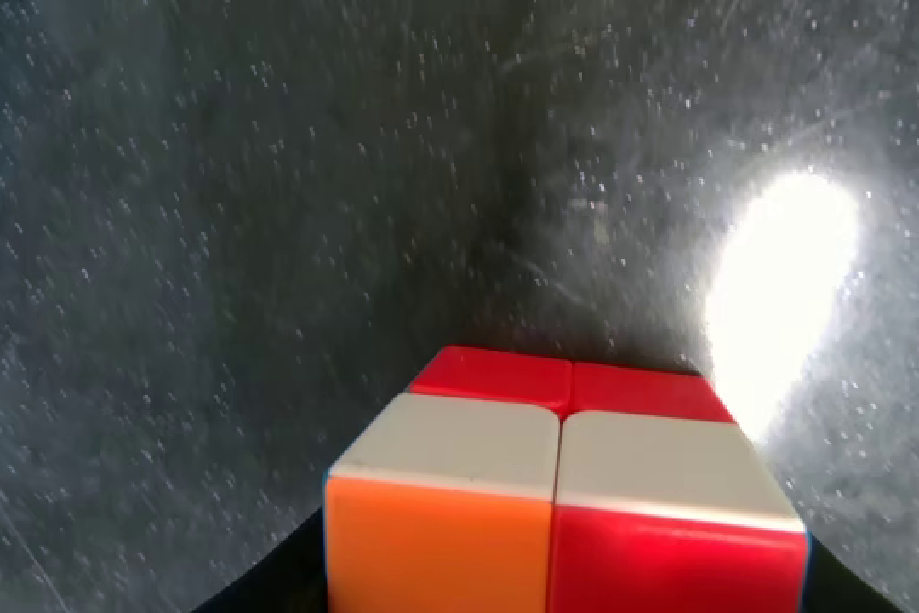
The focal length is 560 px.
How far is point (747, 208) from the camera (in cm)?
9.9
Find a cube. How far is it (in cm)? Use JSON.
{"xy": [560, 496], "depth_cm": 6.2}
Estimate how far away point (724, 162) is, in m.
0.098
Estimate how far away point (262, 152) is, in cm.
10.9
